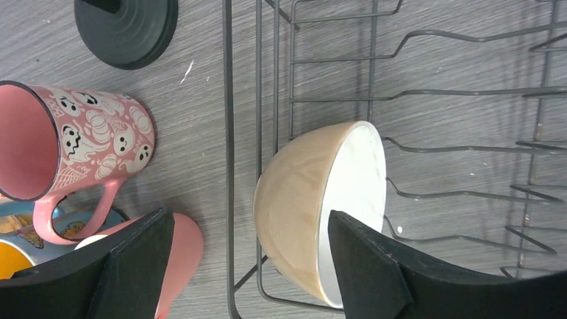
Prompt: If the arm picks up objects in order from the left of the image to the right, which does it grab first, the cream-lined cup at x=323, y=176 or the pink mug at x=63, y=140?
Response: the pink mug

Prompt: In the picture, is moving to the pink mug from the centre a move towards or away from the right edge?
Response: away from

